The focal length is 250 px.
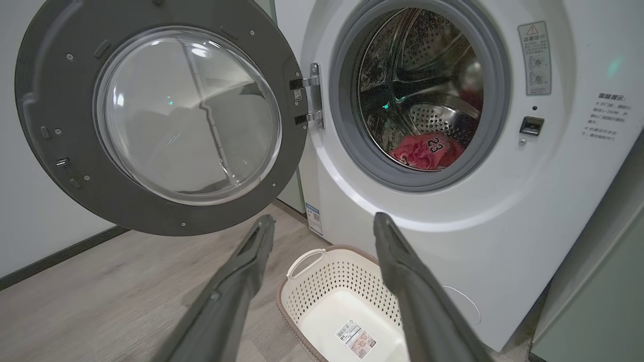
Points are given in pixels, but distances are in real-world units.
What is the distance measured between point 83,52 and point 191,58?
134 mm

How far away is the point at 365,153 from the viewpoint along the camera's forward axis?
55.6 cm

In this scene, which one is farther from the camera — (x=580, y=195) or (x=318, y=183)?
(x=318, y=183)

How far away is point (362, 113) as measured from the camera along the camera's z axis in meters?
0.590

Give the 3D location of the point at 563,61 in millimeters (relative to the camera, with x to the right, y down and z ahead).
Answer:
(262, -130, 250)

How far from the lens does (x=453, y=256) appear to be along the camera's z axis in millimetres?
459

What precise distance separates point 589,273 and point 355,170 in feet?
1.364

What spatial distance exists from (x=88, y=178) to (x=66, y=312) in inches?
25.53

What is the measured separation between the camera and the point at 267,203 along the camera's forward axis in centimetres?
58.4

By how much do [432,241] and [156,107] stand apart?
54.1 centimetres

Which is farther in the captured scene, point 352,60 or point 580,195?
point 352,60

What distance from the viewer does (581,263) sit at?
0.339 m

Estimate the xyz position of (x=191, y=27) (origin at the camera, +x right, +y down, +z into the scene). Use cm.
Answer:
(-19.3, -23.2, 36.2)

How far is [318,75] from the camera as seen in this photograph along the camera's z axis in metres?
0.522

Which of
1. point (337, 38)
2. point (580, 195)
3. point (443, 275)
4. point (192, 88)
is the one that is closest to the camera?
point (580, 195)

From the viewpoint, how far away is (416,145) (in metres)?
0.594

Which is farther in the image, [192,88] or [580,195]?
[192,88]

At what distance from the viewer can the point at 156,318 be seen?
0.653 m

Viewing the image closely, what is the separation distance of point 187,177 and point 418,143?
1.671 feet

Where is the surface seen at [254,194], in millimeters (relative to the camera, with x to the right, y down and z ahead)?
(-145, 30, 547)

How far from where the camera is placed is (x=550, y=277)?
1.137 feet

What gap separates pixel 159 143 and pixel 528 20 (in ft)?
1.749

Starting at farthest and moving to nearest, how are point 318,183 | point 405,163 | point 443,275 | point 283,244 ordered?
point 283,244 → point 318,183 → point 405,163 → point 443,275
